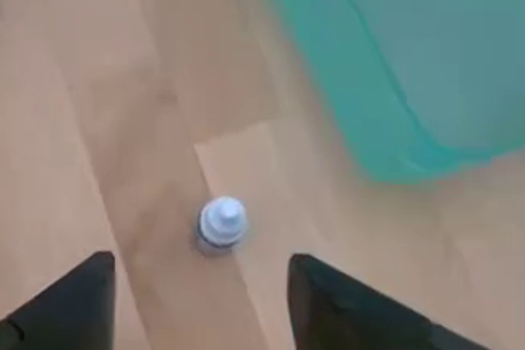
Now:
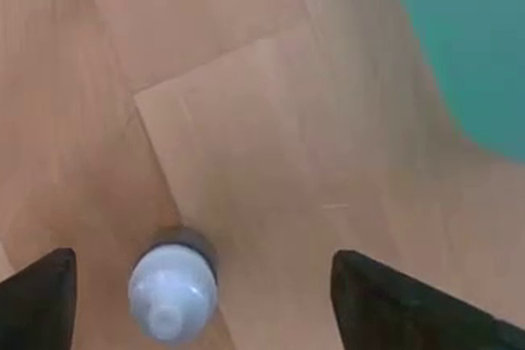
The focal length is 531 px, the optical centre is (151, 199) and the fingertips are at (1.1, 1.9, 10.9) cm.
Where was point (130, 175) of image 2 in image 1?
[188, 187]
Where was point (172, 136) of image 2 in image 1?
[214, 167]
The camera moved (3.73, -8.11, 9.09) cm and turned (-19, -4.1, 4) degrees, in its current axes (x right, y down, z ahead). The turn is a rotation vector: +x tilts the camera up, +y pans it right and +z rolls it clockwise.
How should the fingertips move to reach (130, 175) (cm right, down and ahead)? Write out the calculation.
Match in image 1: (188, 187)
Lens distortion: small
Without the rotation = (188, 187) rotated by (19, 4.1, -4) degrees = (223, -2)
Shift in y = -2 − 175 = -177 px
Pixels from centre = -2 − 199 = -201 px
Depth = (focal length × move down − pixels from centre × move ahead) ÷ shift = (531 × (-8.11) − (-201) × 9.09) ÷ (-177) = (-4306.41 − (-1827.09)) ÷ (-177) = -2479.32 ÷ (-177) = 14.0 cm
Right of the camera = (x − centre x) × depth ÷ focal length = (130 − 151) × 14.0 ÷ 531 = -0.6 cm
Down from the camera = (y − centre y) × depth ÷ focal length = (175 − 199) × 14.0 ÷ 531 = -0.6 cm
From the fingertips = (right, down, depth) − fingertips = (-0.6, -0.6, 14.0) − (1.1, 1.9, 10.9) = (-1.7, -2.5, 3.1) cm
Between the fingers? no
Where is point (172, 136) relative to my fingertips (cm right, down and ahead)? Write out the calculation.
Match in image 1: (214, 167)
Lens distortion: small
Without the rotation = (214, 167) rotated by (19, 4.1, -4) degrees = (251, -28)
Shift in y = -28 − 136 = -164 px
Pixels from centre = -28 − 199 = -227 px
Depth = (focal length × move down − pixels from centre × move ahead) ÷ shift = (531 × (-8.11) − (-227) × 9.09) ÷ (-164) = (-4306.41 − (-2063.43)) ÷ (-164) = -2242.98 ÷ (-164) = 13.7 cm
Right of the camera = (x − centre x) × depth ÷ focal length = (172 − 151) × 13.7 ÷ 531 = 0.5 cm
Down from the camera = (y − centre y) × depth ÷ focal length = (136 − 199) × 13.7 ÷ 531 = -1.6 cm
From the fingertips = (right, down, depth) − fingertips = (0.5, -1.6, 13.7) − (1.1, 1.9, 10.9) = (-0.6, -3.5, 2.8) cm
Between the fingers? no
